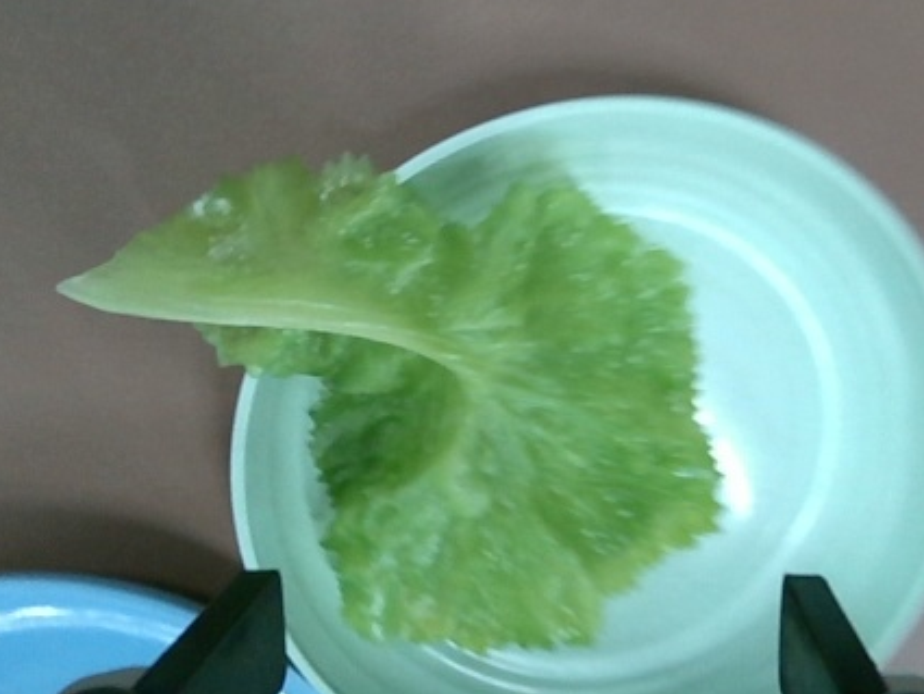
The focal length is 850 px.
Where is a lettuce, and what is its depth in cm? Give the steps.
Location: (514, 457)
Opposite edges: (319, 468), (609, 215)
Apparent span = sqrt((609 - 319)^2 + (468 - 215)^2) = 385 px
True span ≈ 10.3 cm
Distance = focal length * true span / apparent span = 850 * 10.3 / 385 = 22.7 cm
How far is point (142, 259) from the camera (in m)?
0.166
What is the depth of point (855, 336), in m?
0.245
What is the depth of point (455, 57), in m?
0.222
